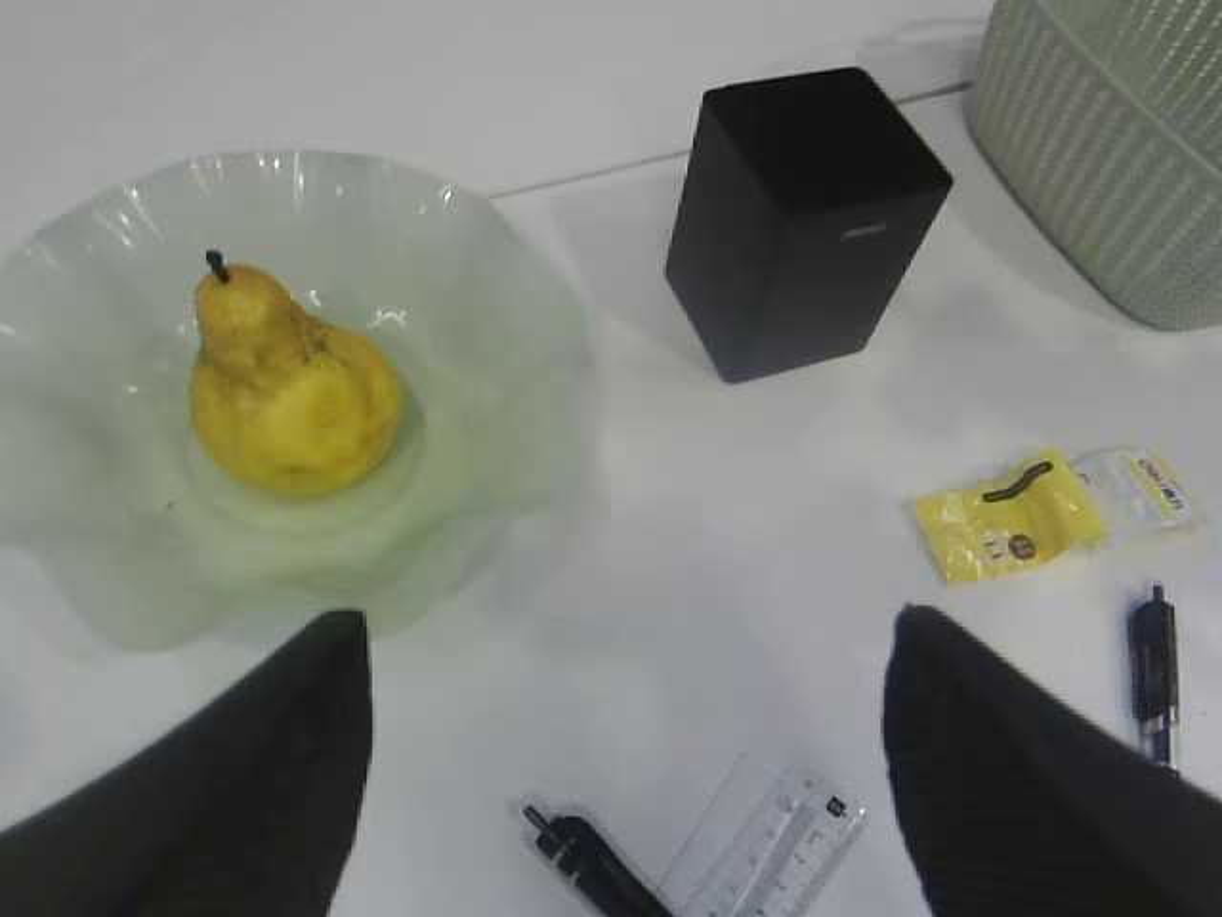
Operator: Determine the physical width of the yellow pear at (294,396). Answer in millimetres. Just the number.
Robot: 72
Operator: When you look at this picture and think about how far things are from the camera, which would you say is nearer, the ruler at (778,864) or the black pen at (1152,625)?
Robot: ruler
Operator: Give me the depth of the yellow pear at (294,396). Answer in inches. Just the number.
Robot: 12.4
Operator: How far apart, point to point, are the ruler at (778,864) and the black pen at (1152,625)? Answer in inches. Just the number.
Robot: 7.1
